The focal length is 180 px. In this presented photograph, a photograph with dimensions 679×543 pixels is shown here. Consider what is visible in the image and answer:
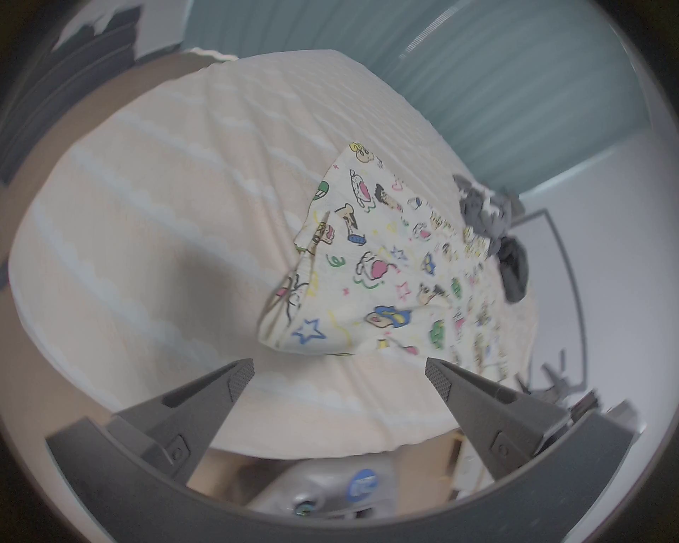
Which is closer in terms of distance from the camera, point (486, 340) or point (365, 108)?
point (486, 340)

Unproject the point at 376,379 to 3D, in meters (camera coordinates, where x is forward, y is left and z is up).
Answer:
(0.171, -0.039, -0.113)

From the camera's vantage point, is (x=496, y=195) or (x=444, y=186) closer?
(x=444, y=186)

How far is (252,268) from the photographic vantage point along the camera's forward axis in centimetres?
14.0

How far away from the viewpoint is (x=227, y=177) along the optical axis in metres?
0.147

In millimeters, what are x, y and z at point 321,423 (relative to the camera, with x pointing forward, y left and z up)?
(134, 16, -136)

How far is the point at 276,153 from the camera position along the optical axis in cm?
18.8

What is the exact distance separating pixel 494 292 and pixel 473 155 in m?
1.374

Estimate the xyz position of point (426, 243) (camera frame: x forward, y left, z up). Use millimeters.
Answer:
(298, -151, 48)

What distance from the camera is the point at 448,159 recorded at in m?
0.710

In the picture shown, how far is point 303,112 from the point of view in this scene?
0.239 m

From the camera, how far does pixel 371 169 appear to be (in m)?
0.268

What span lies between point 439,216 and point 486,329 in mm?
311

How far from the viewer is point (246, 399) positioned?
0.362 feet

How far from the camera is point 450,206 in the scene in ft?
1.510

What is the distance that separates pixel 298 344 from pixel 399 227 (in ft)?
0.710

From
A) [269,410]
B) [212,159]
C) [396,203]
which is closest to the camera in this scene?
[269,410]

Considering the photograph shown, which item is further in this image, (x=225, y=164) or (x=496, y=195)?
(x=496, y=195)

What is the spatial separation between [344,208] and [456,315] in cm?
24.7

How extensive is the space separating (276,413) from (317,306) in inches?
3.73

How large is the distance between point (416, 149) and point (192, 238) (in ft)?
1.998

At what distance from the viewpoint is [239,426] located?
102 millimetres

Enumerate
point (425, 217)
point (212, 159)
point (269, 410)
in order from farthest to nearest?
point (425, 217) → point (212, 159) → point (269, 410)
